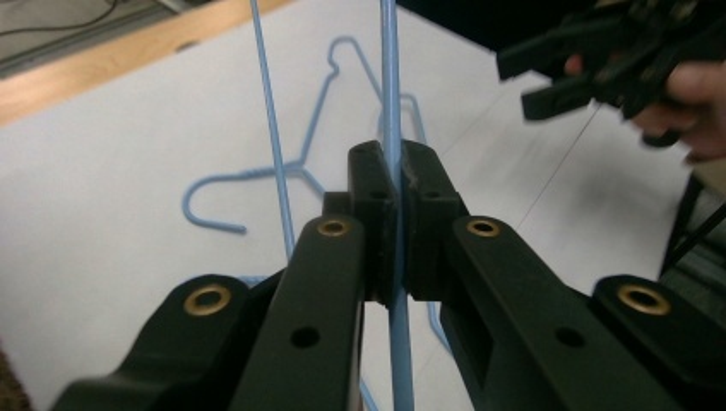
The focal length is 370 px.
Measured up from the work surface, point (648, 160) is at 0.0 cm.
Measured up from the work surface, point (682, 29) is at 14.8 cm.
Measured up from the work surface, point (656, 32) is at 14.2 cm.
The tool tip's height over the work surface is 16.3 cm.
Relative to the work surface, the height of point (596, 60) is 10.4 cm.
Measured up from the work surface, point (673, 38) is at 14.4 cm.
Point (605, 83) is 12.4 cm above the work surface.
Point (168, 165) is 0.0 cm above the work surface.
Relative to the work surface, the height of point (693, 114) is 10.1 cm.
